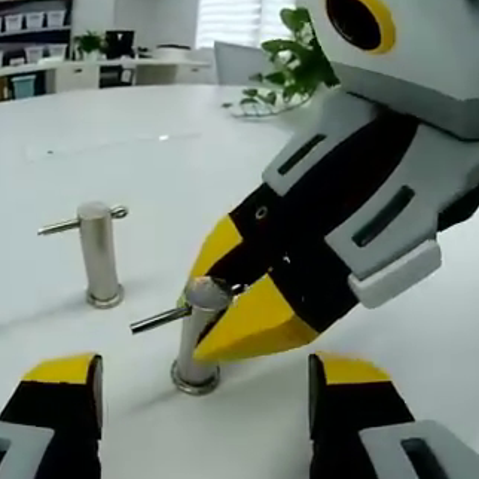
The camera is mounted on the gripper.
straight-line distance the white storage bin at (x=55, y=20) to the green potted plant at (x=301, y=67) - 4727 mm
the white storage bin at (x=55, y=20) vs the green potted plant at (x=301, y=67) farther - the white storage bin
